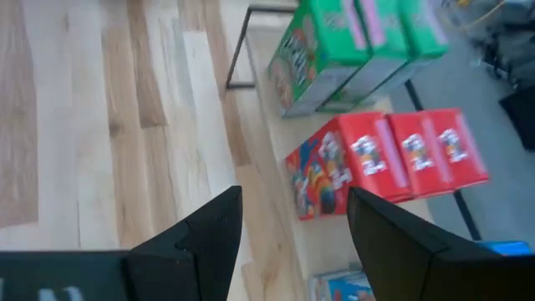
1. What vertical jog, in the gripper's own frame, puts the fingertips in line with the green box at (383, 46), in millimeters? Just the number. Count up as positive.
60
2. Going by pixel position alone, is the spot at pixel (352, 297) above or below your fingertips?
below
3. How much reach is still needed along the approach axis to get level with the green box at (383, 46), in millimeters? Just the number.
162
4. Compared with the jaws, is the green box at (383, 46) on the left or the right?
right
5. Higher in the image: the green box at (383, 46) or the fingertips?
the green box at (383, 46)
